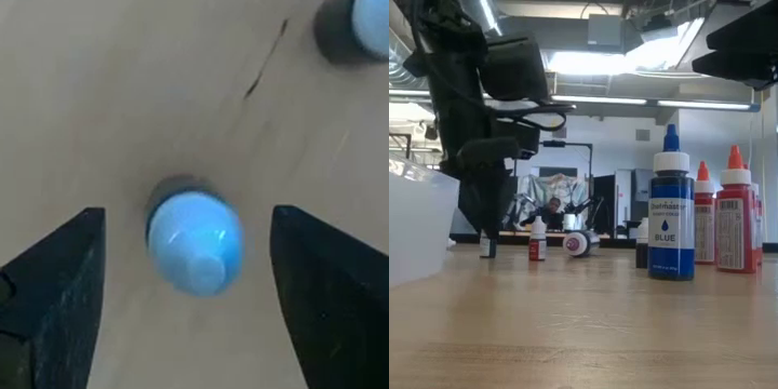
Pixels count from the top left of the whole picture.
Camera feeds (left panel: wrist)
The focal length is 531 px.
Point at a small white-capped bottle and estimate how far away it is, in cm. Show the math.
Location: (193, 241)
Edge pixels: (195, 191), (195, 295)
Size in the image = 295 - 191 = 104 px
Real size: about 2.0 cm
Distance from the camera = focal length * real size / size in the image = 531 * 2.0 / 104 = 10.2 cm
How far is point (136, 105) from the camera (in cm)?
12.9
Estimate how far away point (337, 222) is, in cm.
13.0
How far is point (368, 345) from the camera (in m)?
0.069
